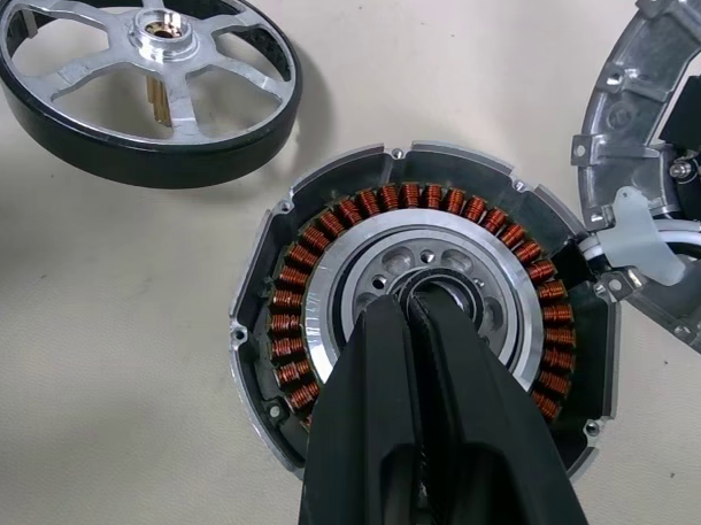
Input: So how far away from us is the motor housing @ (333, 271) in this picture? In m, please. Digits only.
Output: 0.112
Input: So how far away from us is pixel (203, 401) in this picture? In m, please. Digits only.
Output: 0.120
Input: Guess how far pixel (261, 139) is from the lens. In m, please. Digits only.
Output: 0.126
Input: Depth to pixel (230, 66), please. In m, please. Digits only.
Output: 0.133
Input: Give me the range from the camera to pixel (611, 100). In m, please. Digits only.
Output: 0.097
